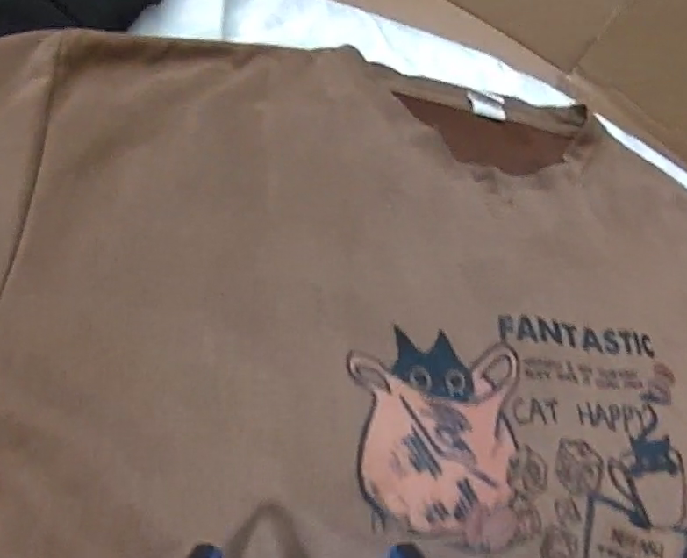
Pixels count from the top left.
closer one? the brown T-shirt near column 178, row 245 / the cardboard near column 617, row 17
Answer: The brown T-shirt
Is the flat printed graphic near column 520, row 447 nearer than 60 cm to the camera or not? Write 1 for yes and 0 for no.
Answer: 1
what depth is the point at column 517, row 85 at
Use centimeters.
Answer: Approximately 46.5 cm
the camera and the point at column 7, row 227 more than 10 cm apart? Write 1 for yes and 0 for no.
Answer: 1
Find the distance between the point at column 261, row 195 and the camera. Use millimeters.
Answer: Approximately 313 mm
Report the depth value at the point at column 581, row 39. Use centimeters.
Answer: Approximately 53.8 cm
